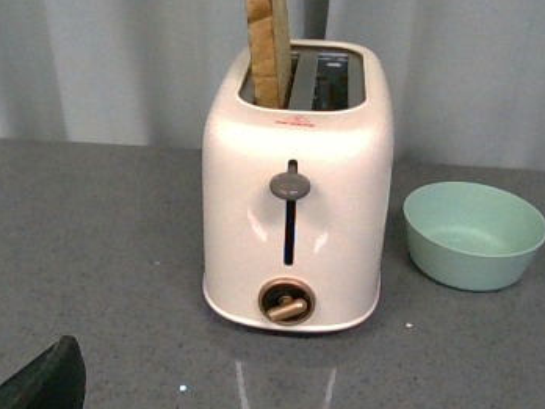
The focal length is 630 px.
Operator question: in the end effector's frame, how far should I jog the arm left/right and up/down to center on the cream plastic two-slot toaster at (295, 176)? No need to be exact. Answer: Right by 0.01 meters; down by 0.09 meters
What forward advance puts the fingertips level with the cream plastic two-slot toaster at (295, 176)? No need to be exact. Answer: 0.26 meters
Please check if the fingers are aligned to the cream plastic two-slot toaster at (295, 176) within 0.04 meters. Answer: No
